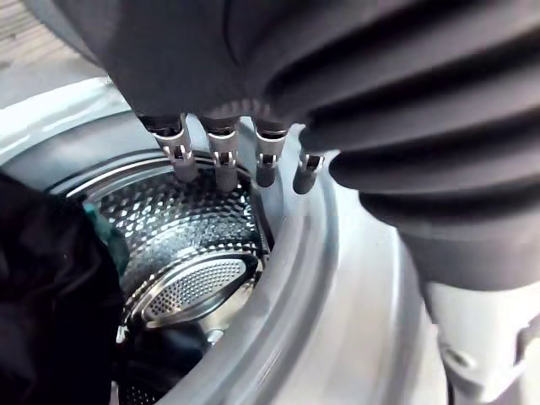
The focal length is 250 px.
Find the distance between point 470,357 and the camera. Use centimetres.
7.9 centimetres.

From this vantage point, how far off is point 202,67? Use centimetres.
7.0 centimetres.

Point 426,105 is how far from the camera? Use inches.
1.9 inches.

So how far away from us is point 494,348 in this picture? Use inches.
2.9 inches.

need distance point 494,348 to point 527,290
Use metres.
0.023 metres.

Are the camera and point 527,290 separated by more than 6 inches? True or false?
False.

